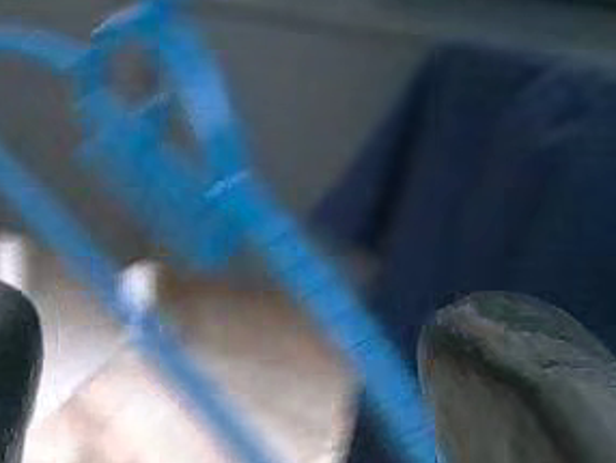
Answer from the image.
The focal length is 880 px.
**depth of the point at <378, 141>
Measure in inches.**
17.0 in

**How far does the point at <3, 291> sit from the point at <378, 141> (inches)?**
13.7 in

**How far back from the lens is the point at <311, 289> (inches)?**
8.9 in

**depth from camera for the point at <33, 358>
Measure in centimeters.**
9.4 cm

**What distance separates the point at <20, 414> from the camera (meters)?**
0.088 m

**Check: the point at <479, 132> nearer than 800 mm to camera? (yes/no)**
Yes

